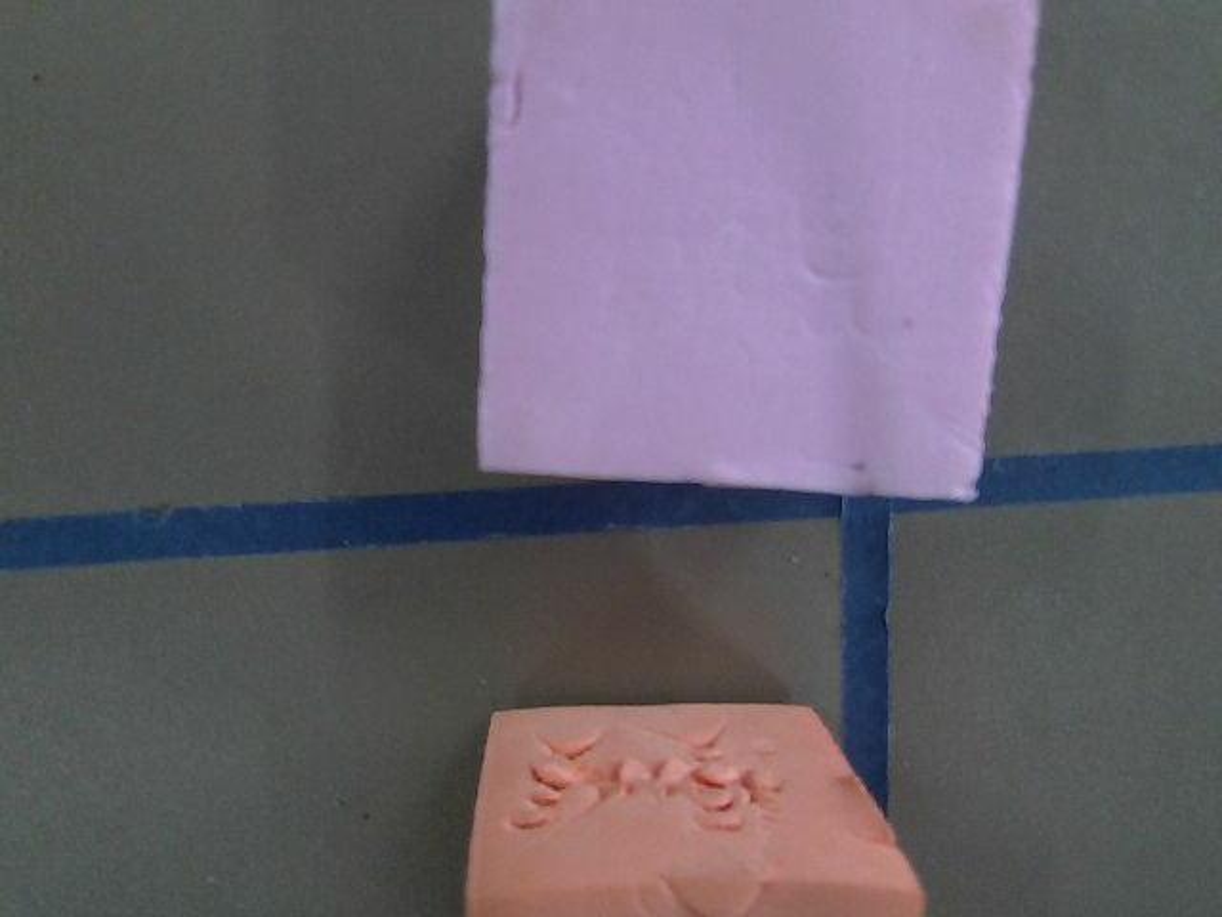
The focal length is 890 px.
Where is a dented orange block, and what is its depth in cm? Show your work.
Pixel: (676, 814)
Edges: (474, 810), (881, 810)
Size in pixels = 881 - 474 = 407 px
Actual size: about 6.0 cm
Depth = focal length * actual size / size in pixels = 890 * 6.0 / 407 = 13.1 cm
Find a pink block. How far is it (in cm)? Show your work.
Pixel: (755, 239)
Edges: (485, 233), (1008, 251)
Size in pixels = sqrt((1008 - 485)^2 + (251 - 233)^2) = 523 px
Actual size: about 6.2 cm
Depth = focal length * actual size / size in pixels = 890 * 6.2 / 523 = 10.6 cm
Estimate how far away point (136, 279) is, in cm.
15.6
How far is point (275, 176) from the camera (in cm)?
15.5
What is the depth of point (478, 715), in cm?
17.4
